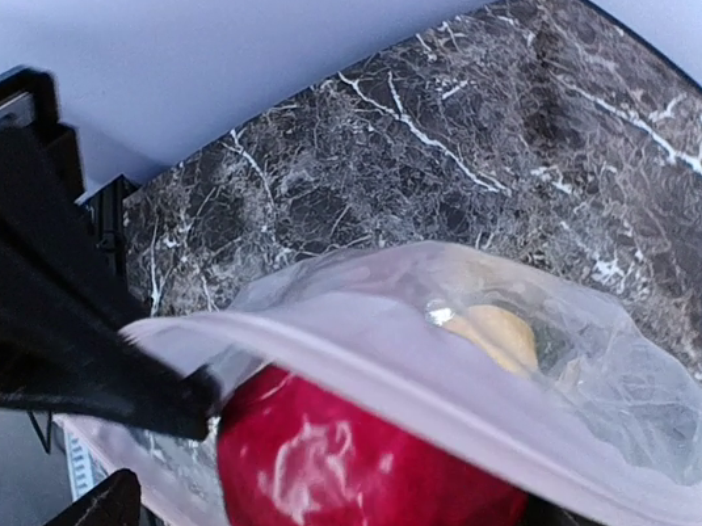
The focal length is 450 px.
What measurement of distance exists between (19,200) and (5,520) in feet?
2.022

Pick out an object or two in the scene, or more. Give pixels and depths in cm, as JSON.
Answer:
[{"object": "red apple", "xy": [353, 485], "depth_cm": 7.0}]

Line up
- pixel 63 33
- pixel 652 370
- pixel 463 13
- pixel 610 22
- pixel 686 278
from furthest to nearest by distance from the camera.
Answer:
pixel 463 13 > pixel 610 22 > pixel 63 33 > pixel 686 278 > pixel 652 370

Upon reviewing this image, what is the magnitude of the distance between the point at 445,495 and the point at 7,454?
0.651 meters

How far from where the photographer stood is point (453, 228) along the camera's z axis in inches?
15.76

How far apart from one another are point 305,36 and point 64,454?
0.603m

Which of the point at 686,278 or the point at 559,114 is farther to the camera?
the point at 559,114

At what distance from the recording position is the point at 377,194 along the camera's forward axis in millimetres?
445

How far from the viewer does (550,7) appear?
0.501 meters

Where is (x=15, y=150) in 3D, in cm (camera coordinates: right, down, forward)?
(-7.2, -2.5, 7.6)

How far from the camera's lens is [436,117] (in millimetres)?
468

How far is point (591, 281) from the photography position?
1.112 ft

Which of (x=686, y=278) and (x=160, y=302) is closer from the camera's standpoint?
(x=686, y=278)

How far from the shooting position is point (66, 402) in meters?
0.086

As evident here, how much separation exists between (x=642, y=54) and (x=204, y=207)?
0.565 m

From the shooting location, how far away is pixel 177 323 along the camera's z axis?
0.228 ft

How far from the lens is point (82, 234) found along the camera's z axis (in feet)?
0.256

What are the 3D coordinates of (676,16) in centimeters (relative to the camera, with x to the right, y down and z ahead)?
(38.3, -28.9, 37.8)
